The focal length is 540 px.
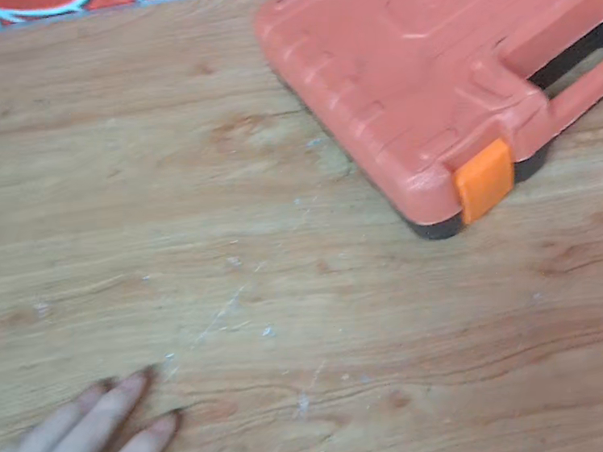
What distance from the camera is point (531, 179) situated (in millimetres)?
293

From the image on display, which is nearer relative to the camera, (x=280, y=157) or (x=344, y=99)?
(x=344, y=99)

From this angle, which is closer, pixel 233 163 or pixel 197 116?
pixel 233 163

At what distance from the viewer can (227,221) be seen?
354mm

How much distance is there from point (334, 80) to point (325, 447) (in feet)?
0.572

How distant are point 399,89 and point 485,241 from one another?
0.298 feet

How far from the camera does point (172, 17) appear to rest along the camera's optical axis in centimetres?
49.0

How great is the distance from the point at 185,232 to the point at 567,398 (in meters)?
0.237

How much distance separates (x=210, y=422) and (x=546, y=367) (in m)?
0.164

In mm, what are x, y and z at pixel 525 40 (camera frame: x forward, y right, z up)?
(278, 123, 97)

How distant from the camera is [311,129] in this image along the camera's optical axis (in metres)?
0.373

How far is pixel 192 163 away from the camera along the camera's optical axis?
39.1 cm

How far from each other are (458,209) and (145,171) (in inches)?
8.74

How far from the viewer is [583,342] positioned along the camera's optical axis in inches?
9.42

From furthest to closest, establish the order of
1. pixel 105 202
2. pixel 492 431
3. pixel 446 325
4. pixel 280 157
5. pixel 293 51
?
pixel 105 202 > pixel 280 157 > pixel 293 51 > pixel 446 325 > pixel 492 431

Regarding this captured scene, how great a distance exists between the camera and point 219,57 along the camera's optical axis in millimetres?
442

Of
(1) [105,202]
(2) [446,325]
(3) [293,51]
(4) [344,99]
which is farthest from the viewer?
(1) [105,202]

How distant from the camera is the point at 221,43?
45.1cm

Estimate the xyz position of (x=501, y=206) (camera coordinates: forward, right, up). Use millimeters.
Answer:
(292, 112, 10)

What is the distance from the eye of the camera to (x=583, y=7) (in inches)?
11.07

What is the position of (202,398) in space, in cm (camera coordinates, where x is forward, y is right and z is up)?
(30.1, -4.3, -7.8)

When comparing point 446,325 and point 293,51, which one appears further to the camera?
point 293,51

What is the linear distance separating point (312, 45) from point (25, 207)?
0.707 feet
